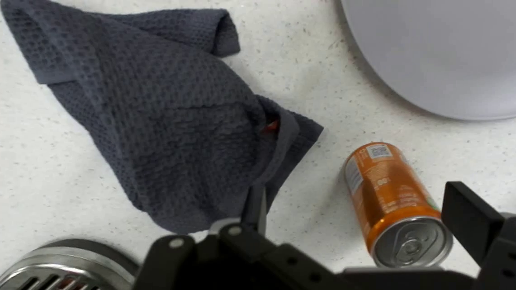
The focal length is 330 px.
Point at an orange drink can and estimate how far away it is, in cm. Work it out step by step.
Location: (389, 195)
Endpoints: (359, 223), (427, 192)
Span in pixels = sqrt((427 - 359)^2 + (223 - 192)^2) = 75 px
Real span: about 5.3 cm
Distance = focal length * real span / span in pixels = 330 * 5.3 / 75 = 23.3 cm
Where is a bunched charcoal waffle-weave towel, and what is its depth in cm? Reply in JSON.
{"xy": [167, 117], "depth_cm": 19.8}
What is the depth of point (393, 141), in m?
0.30
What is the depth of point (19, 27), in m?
0.20
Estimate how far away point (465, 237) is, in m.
0.14
